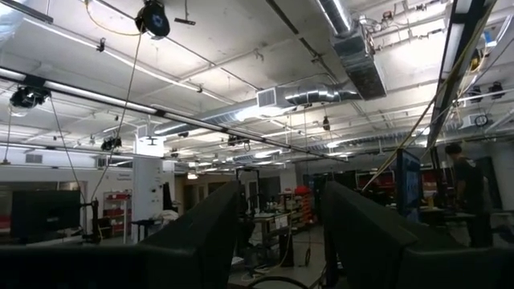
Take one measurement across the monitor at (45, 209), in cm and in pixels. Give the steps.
True span ≈ 41.3 cm
Opposite edges: (45, 190), (45, 233)
Apparent span = 233 - 190 = 43 px
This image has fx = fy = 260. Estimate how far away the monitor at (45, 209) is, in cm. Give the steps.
Distance from the camera = focal length * true span / apparent span = 260 * 41.3 / 43 = 249.7 cm
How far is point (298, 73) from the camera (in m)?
3.69
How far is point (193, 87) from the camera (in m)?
3.84
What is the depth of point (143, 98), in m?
4.12
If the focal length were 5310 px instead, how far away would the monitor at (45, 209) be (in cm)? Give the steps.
Distance from the camera = focal length * true span / apparent span = 5310 * 41.3 / 43 = 5100.1 cm
